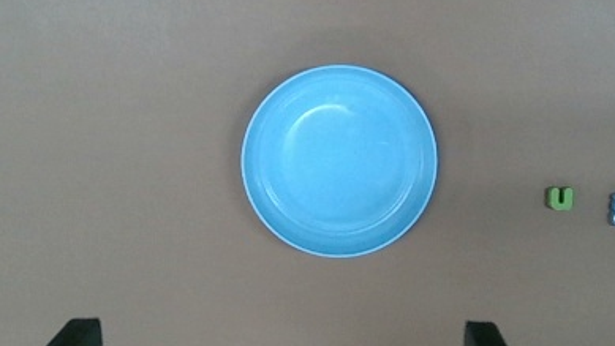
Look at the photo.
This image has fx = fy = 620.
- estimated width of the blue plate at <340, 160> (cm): 20.0
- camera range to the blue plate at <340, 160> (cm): 64.7
